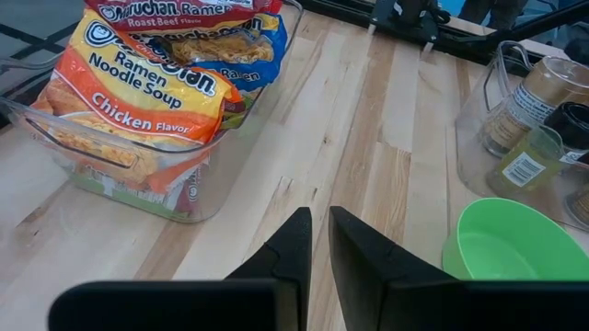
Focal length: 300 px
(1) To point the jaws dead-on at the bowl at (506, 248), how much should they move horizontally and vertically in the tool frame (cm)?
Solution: right by 19.9 centimeters and down by 12.1 centimeters
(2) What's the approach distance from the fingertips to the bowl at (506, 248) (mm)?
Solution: 154 millimeters
